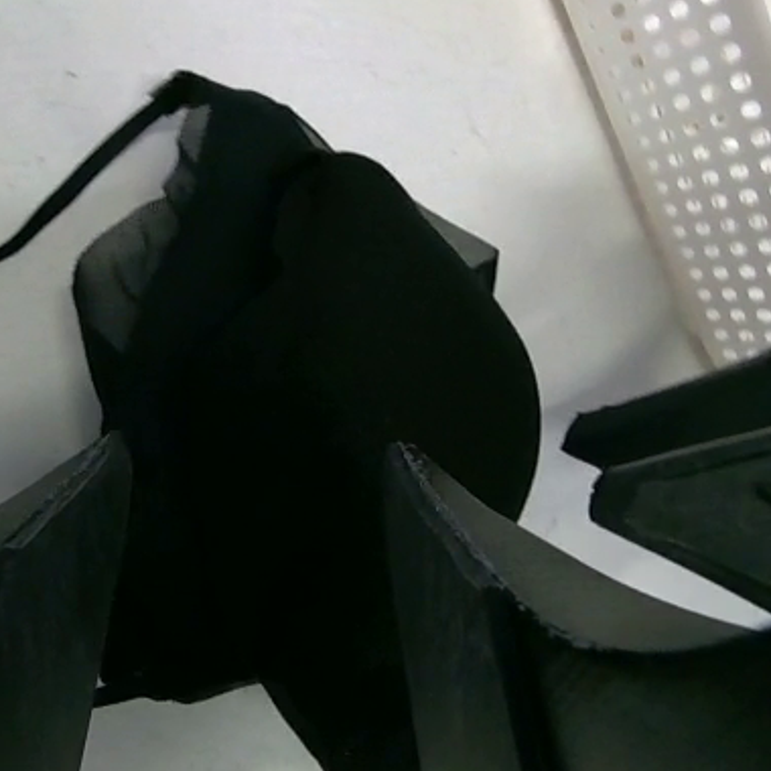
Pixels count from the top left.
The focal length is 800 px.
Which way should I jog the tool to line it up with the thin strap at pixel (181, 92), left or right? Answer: Relative to my fingers, the thin strap at pixel (181, 92) is on my left.
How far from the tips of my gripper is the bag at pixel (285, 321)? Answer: From the fingertips, the distance to the bag comes to 55 mm.
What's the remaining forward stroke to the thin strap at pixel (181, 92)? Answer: Depth-wise, along the approach, the thin strap at pixel (181, 92) lies in front of the fingers by 124 mm.
